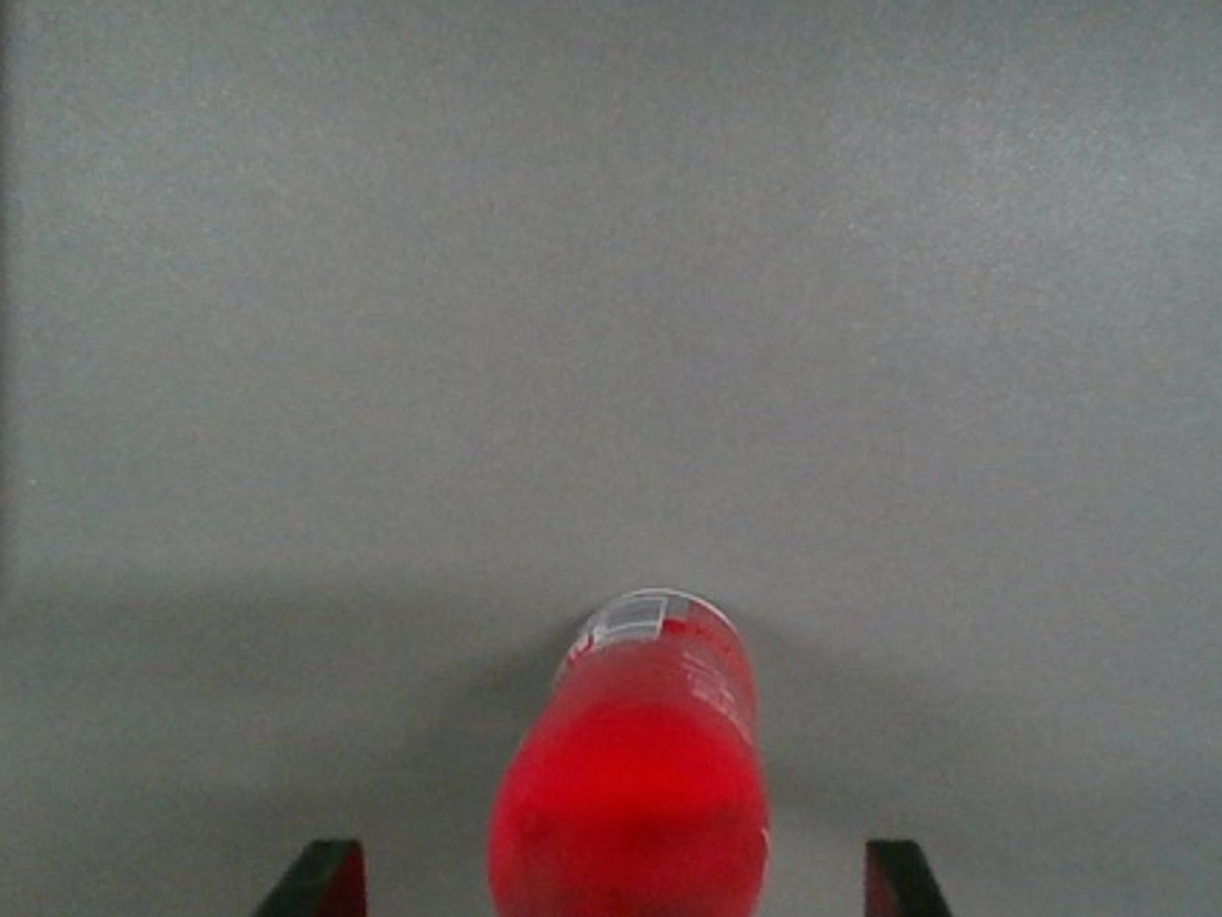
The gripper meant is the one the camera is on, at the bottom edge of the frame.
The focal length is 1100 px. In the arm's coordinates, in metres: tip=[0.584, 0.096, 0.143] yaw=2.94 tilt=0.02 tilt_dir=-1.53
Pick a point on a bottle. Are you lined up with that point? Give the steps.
Bottle: pixel (615, 912)
Spot straight below the gripper: (601, 879)
Offset right in the image: about 0.002 m
Offset up in the image: about -0.004 m
Image right, in the arm's axes = (cos(yaw), sin(yaw)) = (cos(2.94), sin(2.94)) = (-0.980, 0.200)
Image up, in the arm's axes = (-sin(yaw), cos(yaw)) = (-0.200, -0.980)
Move = offset right * image right + offset up * image up = 0.002 * (-0.980, 0.200) + (-0.004) * (-0.200, -0.980) = (-0.001, 0.004) m
Target = tip + move = (0.584, 0.096) + (-0.001, 0.004) = (0.583, 0.100) m
Length of the move = sqrt((-0.001)^2 + 0.004^2) = 0.004 m
Lined up (within 0.02 m)? 0.004 < 0.02, so yes
